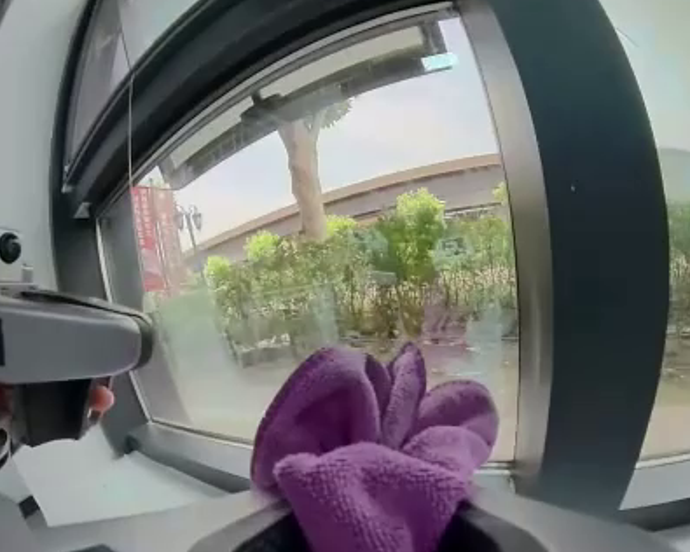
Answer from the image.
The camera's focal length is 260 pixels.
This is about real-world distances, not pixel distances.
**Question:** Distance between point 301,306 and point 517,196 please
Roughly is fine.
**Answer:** About 11 in

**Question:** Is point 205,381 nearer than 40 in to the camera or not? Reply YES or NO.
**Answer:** YES

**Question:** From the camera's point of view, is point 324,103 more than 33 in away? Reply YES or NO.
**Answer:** NO

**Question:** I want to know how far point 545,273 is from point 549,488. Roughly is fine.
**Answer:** About 6 in

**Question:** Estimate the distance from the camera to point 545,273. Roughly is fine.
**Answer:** About 5 in

